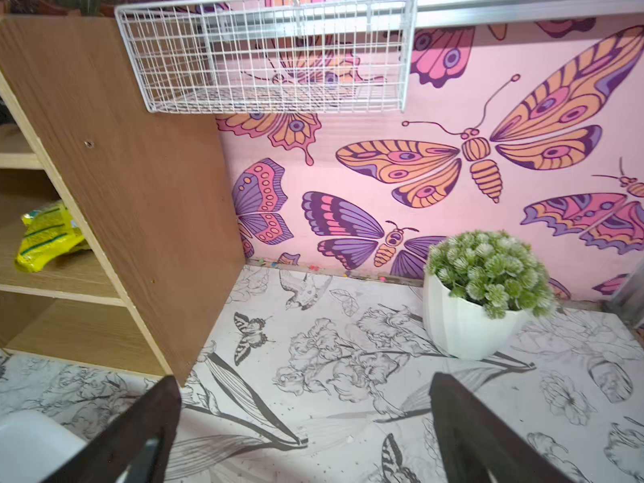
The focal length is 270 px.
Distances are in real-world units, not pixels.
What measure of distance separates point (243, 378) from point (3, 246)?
1.246 ft

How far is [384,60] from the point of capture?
15.05 inches

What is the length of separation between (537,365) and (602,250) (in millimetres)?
223

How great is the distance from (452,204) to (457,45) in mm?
218

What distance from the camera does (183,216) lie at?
35.8 cm

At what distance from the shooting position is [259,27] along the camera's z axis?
350 mm

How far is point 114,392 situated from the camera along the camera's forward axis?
1.234ft

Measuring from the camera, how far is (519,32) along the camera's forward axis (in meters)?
0.346

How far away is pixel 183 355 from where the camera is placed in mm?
379

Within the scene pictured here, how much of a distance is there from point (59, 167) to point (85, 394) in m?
0.342

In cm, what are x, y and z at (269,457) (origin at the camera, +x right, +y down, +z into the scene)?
(-6.3, 23.9, 32.2)

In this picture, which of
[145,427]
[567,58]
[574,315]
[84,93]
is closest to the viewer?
[145,427]

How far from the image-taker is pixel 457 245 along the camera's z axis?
0.365 m

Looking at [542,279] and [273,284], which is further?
[273,284]

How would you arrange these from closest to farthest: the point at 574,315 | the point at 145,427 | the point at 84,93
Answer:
1. the point at 145,427
2. the point at 84,93
3. the point at 574,315

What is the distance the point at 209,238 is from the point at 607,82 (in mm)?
573

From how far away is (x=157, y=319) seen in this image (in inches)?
12.56

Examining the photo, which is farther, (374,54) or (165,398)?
(374,54)

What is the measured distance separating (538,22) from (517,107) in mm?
89

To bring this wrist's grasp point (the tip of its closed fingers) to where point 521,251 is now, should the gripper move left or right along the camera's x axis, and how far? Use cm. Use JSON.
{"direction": "right", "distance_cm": 23.3}

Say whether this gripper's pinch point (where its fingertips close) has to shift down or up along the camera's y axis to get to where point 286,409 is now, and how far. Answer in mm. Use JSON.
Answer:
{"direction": "down", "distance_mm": 160}

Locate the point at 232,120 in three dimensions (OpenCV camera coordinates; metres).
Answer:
(-0.157, -0.196, 0.460)

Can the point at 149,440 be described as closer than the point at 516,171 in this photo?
Yes

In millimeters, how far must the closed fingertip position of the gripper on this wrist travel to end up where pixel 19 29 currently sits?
274

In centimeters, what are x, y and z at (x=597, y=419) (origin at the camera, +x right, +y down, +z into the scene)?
(34.0, 20.5, 36.1)

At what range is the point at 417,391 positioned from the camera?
0.384 metres

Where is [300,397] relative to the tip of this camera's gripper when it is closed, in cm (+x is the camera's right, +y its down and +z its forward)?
(-2.5, 15.0, 28.1)
